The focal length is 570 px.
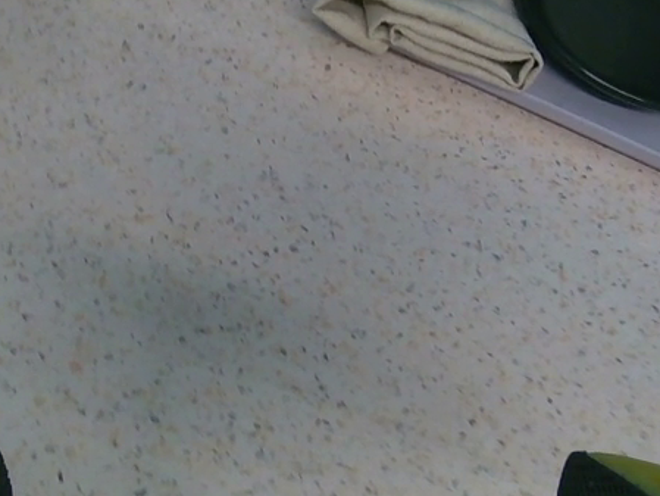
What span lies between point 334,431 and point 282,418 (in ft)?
0.067

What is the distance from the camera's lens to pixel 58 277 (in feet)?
0.728

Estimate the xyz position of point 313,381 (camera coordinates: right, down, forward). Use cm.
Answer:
(-0.7, 5.3, 22.5)

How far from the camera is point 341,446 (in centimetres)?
21.5

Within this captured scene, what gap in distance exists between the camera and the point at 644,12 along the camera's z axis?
1.187ft

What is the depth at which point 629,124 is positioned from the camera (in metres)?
0.324

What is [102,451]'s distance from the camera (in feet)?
0.641

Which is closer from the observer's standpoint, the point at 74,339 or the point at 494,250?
the point at 74,339

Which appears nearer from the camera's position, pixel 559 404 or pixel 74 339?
pixel 74 339

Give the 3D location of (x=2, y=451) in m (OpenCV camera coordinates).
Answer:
(-0.116, 0.072, 0.188)

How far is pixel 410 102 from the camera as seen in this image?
30.7cm

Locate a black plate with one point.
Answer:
(628, 8)

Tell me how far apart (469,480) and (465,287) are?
0.082 meters

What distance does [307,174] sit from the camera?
0.272 meters

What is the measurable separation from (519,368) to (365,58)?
7.02 inches

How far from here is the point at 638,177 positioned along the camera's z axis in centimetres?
31.4

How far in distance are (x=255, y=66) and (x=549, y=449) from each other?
224 mm
